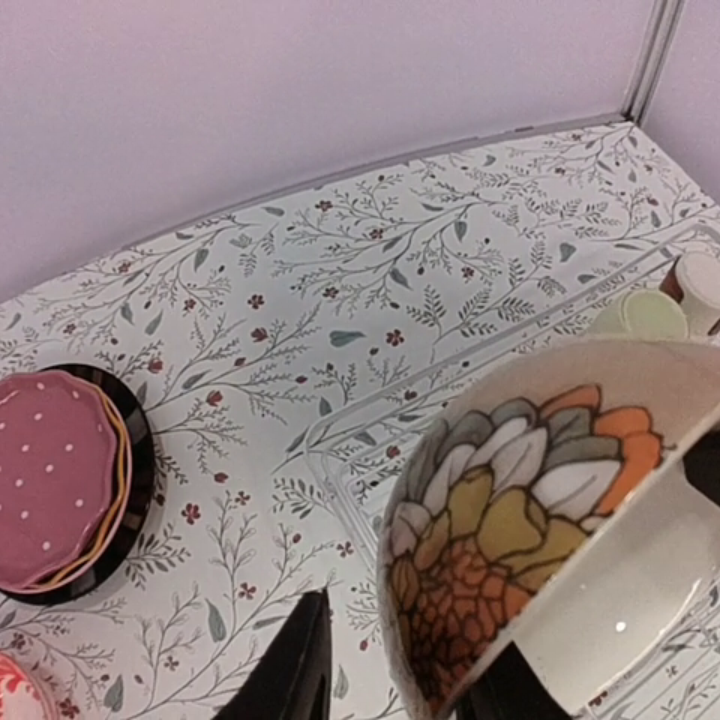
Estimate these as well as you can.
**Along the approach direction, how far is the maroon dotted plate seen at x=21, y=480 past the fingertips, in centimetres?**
19.3 cm

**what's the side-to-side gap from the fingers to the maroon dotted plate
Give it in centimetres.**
30.2 cm to the left

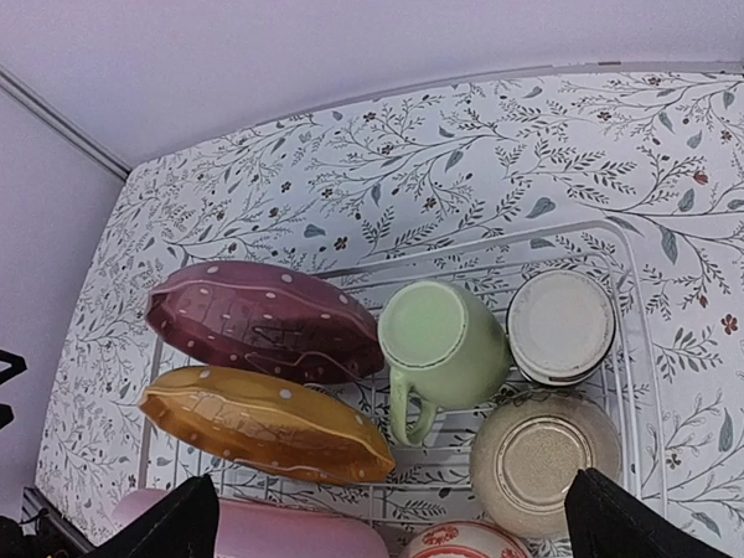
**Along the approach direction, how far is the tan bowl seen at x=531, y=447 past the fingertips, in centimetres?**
10.6 cm

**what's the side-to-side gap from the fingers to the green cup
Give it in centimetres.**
3.1 cm to the right

